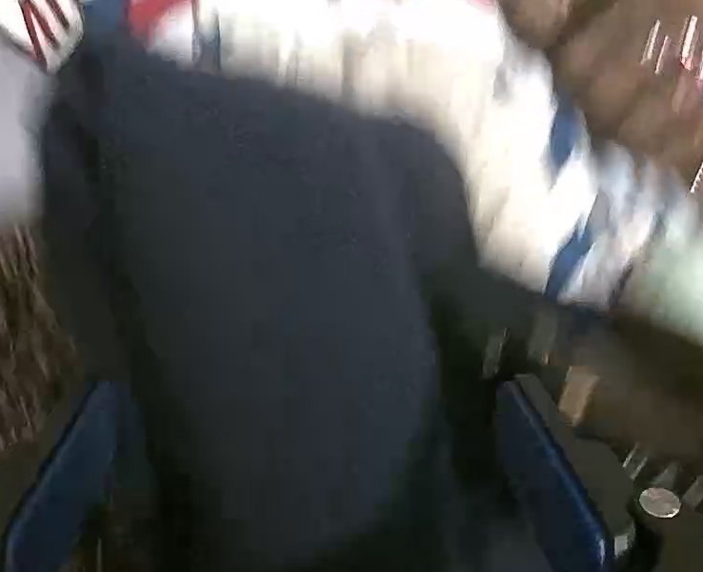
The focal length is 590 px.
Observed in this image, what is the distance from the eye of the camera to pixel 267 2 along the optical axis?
0.41 meters

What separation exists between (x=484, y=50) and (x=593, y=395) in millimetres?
367

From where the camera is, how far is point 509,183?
397 millimetres

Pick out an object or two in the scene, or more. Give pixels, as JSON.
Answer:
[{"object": "navy garment", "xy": [274, 296]}]

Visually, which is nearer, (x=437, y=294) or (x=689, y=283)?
(x=437, y=294)

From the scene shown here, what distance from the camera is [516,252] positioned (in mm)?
398

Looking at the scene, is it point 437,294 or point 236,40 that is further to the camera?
point 236,40

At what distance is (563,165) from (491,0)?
0.15 m

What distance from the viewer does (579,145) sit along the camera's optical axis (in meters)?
0.53

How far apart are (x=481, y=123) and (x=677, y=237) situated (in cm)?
33.5

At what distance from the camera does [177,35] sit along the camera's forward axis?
0.40 m

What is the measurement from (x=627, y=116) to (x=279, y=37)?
43.63 inches

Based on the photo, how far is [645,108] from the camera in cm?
120.2

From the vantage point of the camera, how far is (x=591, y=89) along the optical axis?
122.3 centimetres

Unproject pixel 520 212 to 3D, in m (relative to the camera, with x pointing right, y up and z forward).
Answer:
(0.119, 0.050, 0.397)

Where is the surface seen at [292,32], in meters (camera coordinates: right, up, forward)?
(-0.043, 0.192, 0.417)

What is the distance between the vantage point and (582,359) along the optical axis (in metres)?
0.13
